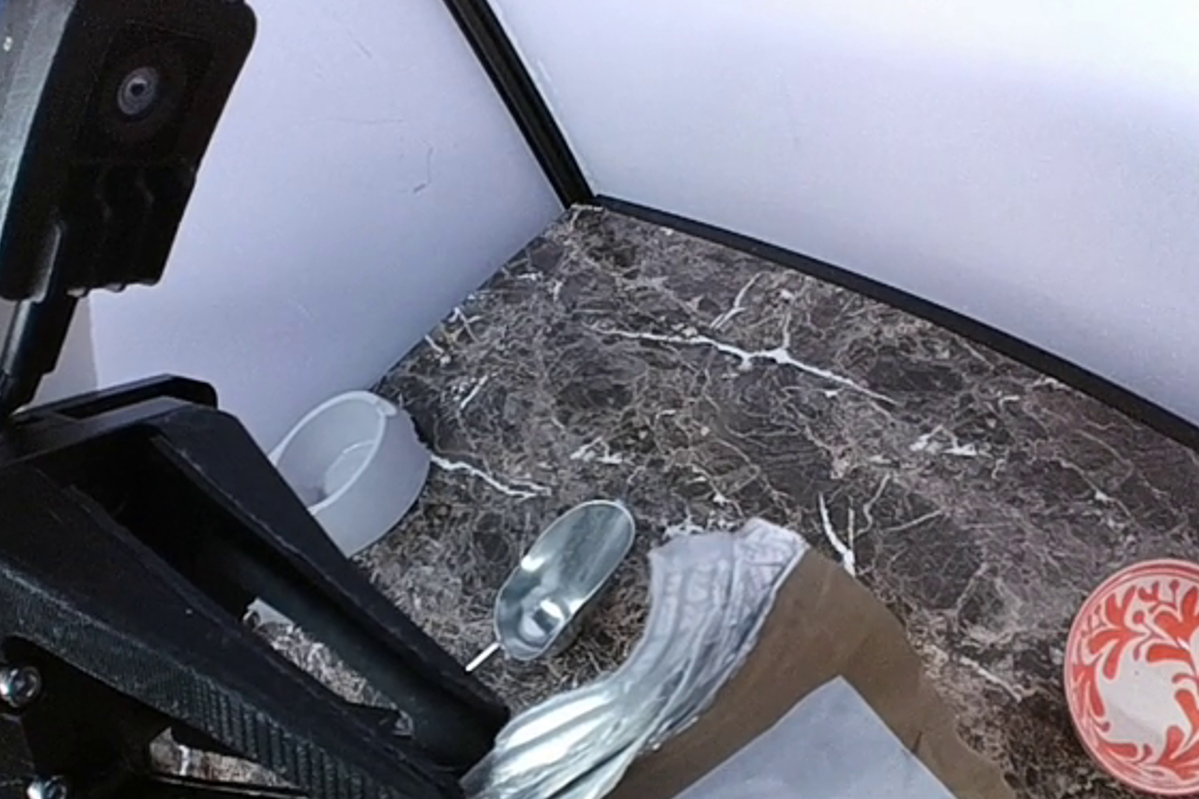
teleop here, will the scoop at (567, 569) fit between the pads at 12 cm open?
Yes
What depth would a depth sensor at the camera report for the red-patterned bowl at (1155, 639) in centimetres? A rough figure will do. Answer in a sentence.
I'd say 28 cm.
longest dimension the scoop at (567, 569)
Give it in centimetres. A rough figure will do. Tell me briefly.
close to 12 cm
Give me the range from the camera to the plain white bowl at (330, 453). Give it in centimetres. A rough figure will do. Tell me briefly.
Somewhere near 67 cm.
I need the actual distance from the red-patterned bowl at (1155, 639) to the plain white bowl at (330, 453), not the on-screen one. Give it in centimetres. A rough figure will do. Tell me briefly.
Around 65 cm, point to point.
